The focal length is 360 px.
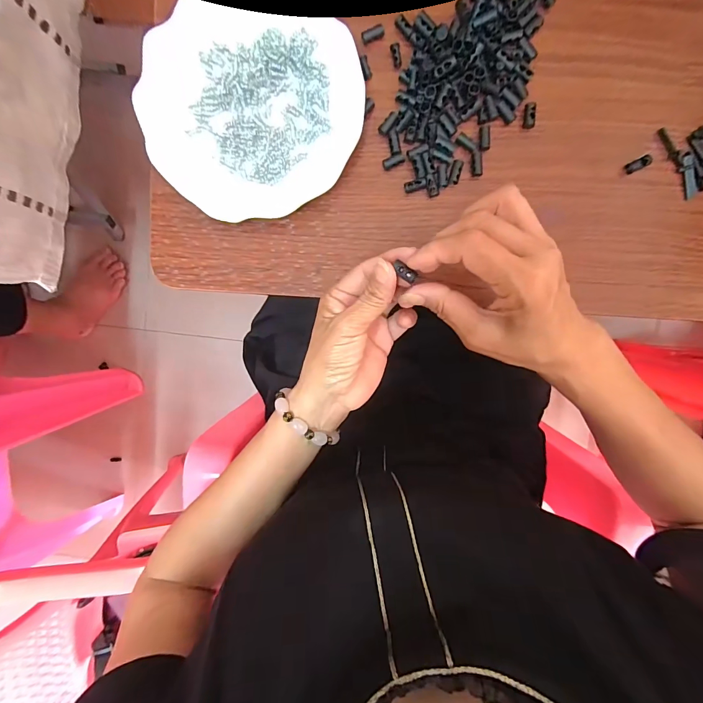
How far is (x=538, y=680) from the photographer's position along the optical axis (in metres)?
0.142

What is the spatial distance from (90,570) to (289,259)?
1.889 feet

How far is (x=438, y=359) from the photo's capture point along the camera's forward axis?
45.7 cm

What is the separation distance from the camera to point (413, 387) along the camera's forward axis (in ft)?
1.490

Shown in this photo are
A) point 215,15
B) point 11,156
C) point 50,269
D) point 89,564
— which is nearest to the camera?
point 215,15

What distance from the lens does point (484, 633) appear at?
0.158 metres

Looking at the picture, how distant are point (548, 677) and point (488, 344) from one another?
0.543ft

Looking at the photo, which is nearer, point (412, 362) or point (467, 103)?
point (467, 103)

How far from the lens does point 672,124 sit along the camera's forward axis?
0.306 m

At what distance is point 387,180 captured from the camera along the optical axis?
321 millimetres

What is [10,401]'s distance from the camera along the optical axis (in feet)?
1.991

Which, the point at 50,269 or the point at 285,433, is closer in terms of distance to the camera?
the point at 285,433

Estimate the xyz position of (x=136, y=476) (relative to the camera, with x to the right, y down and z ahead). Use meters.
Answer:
(-0.542, 0.314, 0.913)

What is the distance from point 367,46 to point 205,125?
0.155 m

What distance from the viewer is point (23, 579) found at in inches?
18.67

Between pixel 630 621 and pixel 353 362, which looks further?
pixel 353 362

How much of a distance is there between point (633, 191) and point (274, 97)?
319 millimetres

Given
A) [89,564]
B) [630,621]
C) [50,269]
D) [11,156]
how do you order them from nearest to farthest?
[630,621] < [11,156] < [50,269] < [89,564]

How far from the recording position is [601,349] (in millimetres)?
256

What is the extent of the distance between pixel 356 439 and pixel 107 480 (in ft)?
2.710

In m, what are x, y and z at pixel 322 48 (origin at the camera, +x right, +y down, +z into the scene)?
(-0.024, -0.247, 0.295)

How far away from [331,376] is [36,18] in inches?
20.25

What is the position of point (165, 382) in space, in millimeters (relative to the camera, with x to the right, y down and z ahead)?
(-430, 71, 839)
